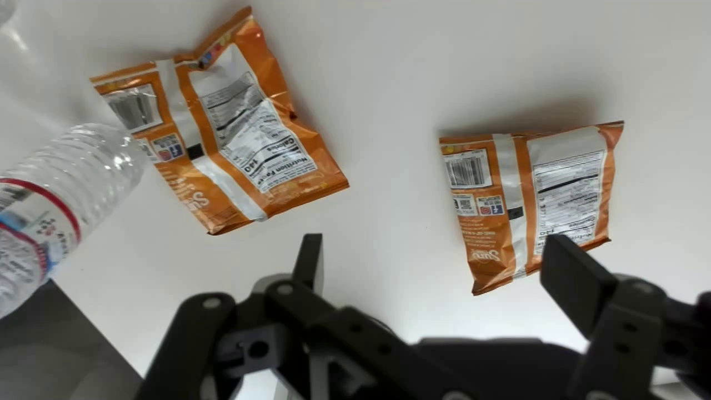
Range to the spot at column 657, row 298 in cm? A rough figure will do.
roughly 11 cm
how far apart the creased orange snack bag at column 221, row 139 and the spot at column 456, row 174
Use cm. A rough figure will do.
roughly 19 cm
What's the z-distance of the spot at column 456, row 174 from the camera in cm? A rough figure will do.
roughly 34 cm
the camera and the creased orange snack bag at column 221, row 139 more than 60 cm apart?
no
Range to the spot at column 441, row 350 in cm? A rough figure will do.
roughly 9 cm
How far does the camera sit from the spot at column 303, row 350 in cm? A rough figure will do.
roughly 10 cm
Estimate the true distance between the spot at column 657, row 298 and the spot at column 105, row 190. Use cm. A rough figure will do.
roughly 33 cm
